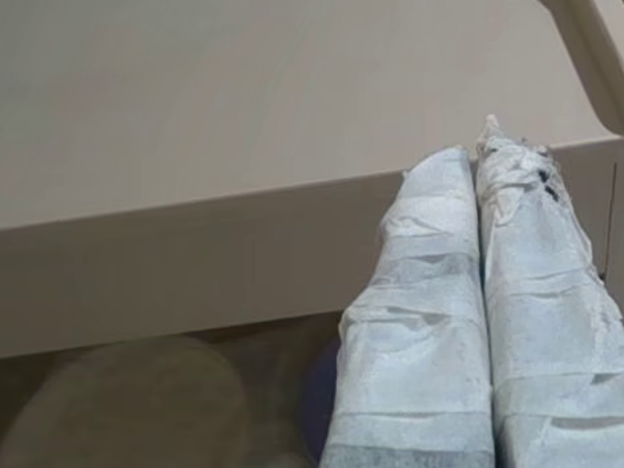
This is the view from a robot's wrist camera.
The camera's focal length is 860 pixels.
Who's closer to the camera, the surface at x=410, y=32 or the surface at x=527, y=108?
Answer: the surface at x=527, y=108
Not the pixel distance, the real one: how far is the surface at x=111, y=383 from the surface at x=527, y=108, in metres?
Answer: Straight line: 0.58 metres.
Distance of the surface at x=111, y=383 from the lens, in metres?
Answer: Somewhere near 0.85 metres.
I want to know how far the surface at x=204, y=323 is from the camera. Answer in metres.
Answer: 0.44 metres or so.
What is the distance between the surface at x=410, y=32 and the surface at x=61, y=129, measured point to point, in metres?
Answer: Close to 0.18 metres.
